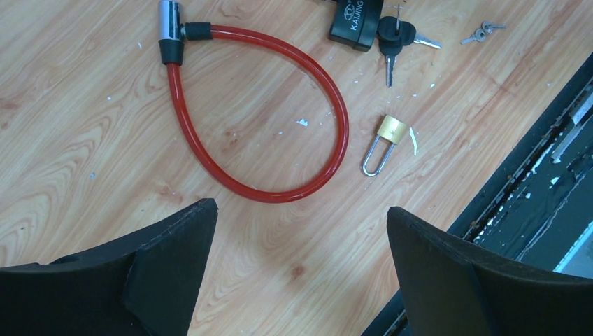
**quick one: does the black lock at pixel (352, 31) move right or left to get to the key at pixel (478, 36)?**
Right

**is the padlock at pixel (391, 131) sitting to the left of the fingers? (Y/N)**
N

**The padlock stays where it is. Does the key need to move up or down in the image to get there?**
Down

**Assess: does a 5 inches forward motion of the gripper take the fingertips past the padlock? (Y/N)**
N

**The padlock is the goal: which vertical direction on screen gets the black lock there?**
Down

